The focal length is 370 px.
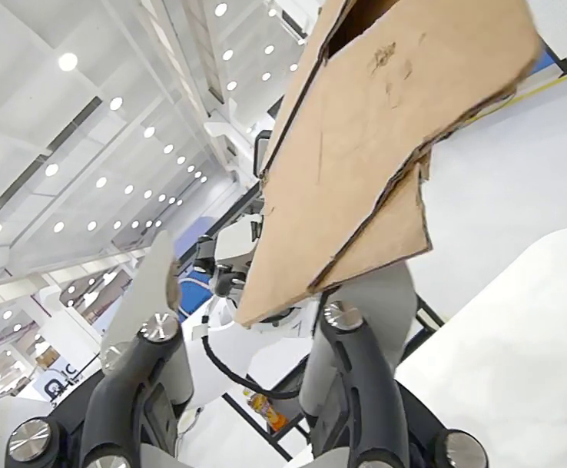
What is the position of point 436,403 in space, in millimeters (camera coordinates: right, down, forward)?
(183, 215, 469)

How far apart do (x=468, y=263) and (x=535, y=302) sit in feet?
5.655

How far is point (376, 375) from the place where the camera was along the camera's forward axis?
7.8cm

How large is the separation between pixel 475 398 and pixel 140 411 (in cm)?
46.2

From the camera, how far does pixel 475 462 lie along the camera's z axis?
6.8cm

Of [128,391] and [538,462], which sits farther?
[538,462]

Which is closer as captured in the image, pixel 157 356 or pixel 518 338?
pixel 157 356

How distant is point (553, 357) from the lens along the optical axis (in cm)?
39.4

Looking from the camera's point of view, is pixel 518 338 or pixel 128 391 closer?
pixel 128 391

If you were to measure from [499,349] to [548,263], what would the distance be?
14.7 cm

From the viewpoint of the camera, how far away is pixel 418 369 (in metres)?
0.549

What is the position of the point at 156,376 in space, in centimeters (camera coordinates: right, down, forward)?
(-2.9, 3.2, 7.8)

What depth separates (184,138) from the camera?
5714 millimetres

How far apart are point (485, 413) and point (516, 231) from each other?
6.004 feet

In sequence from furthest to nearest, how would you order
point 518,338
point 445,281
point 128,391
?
point 445,281 → point 518,338 → point 128,391

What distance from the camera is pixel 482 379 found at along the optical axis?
0.446 m

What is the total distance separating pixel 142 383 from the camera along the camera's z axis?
7.4cm

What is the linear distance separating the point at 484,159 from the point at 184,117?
430.6 cm

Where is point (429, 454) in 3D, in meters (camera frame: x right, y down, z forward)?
(0.027, 0.042, 0.071)

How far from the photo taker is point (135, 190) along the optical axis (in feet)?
18.427

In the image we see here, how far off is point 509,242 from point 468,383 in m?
1.726

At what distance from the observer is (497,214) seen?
7.343ft

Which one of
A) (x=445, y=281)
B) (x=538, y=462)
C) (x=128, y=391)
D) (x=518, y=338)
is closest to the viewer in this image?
(x=128, y=391)
